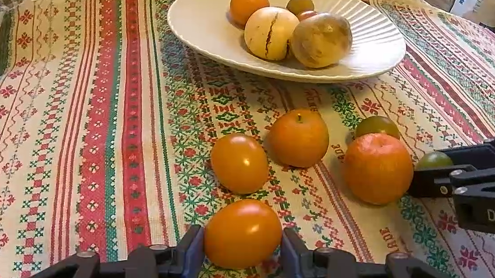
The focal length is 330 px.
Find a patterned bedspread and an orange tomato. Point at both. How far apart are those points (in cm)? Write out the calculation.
Patterned bedspread: pixel (81, 128), depth ≈ 22.6 cm
Orange tomato: pixel (242, 232), depth ≈ 14.1 cm
Difference in the image plane ≈ 13.0 cm
Depth difference = 22.6 - 14.1 = 8.5 cm
Distance = √(difference in the image plane² + depth difference²) = √(13.0² + 8.5²) = 15.5 cm
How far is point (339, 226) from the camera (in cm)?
18.2
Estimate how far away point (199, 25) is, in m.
0.279
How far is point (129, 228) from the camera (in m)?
0.175
